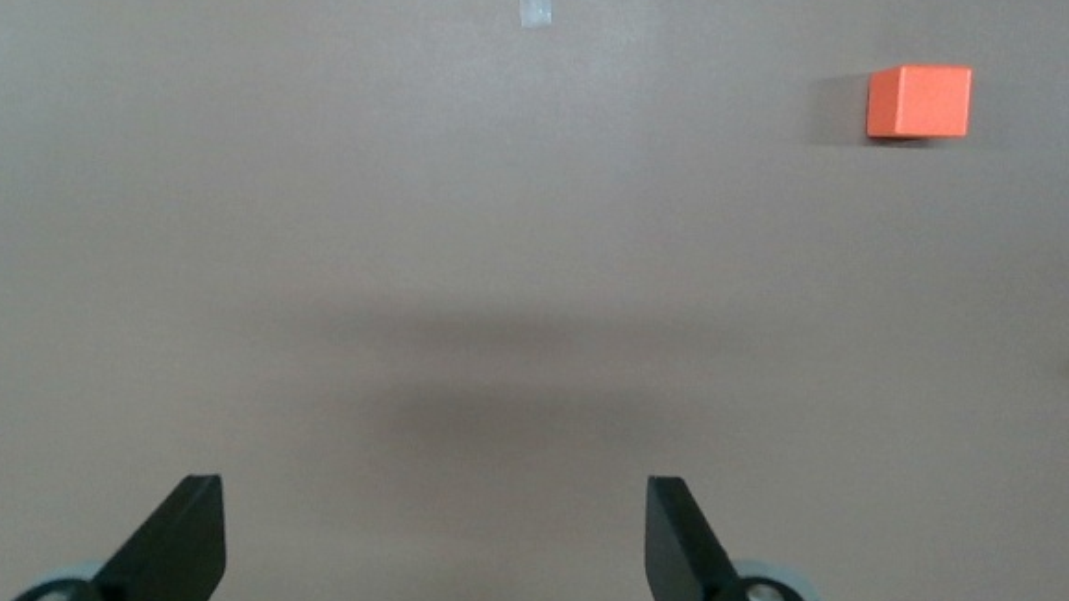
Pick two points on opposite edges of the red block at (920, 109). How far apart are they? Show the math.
Physical size: about 5.1 cm
Edges: (920, 65), (920, 137)
Size in the image = 137 - 65 = 72 px
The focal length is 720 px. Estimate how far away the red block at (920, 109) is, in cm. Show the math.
Distance = focal length * physical size / size in the image = 720 * 5.1 / 72 = 51.0 cm
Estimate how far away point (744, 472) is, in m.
0.589
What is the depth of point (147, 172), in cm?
60.0
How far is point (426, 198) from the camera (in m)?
0.586
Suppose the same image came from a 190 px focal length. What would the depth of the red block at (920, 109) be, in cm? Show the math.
Distance = focal length * physical size / size in the image = 190 * 5.1 / 72 = 13.5 cm
